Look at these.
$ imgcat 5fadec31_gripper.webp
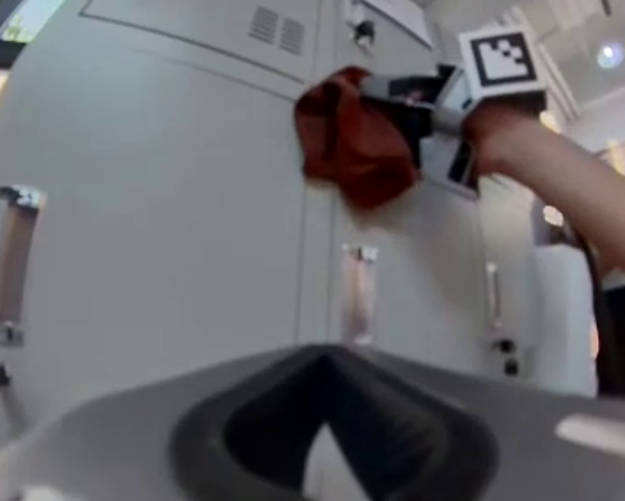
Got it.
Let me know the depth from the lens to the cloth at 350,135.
about 23.6 cm
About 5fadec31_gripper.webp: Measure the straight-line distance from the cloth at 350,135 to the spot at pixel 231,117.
about 11.2 cm
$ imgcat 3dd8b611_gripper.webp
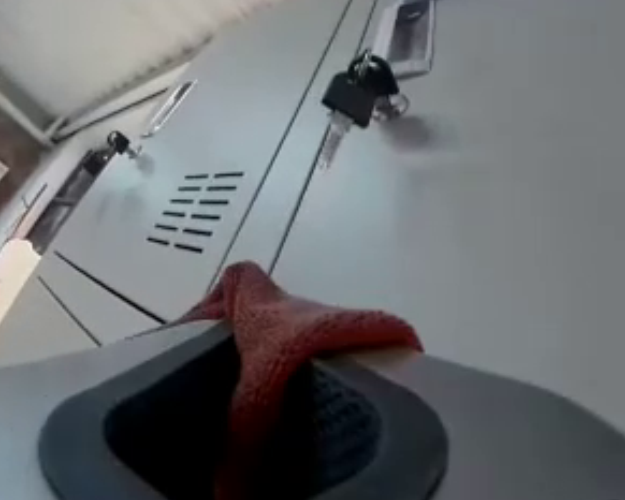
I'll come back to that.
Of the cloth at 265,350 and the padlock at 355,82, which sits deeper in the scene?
the padlock
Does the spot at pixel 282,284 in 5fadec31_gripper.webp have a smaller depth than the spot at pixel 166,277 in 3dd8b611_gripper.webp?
no
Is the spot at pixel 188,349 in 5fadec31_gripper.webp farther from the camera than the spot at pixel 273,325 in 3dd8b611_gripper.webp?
yes
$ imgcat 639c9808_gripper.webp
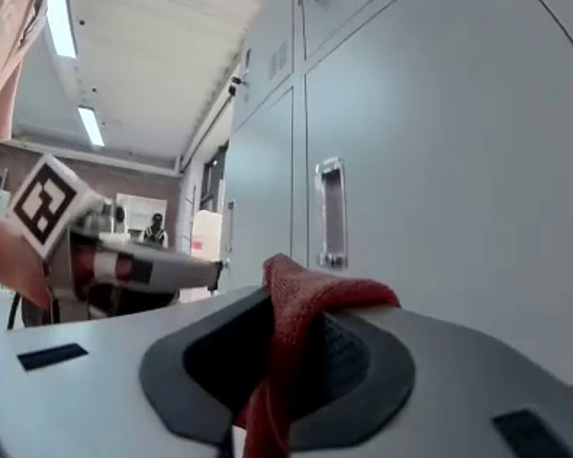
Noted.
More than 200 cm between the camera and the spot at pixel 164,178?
yes
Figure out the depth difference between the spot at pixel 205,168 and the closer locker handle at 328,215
about 359.4 cm
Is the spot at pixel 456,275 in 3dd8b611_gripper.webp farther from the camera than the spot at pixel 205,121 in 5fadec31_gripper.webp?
no
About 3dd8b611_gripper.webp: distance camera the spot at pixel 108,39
about 182.3 cm
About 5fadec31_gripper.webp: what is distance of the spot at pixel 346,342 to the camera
about 25.0 cm
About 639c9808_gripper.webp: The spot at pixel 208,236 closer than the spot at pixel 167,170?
yes
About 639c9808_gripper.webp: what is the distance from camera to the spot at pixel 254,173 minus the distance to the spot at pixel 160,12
about -73.7 cm
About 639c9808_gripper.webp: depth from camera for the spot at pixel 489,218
about 10.5 cm
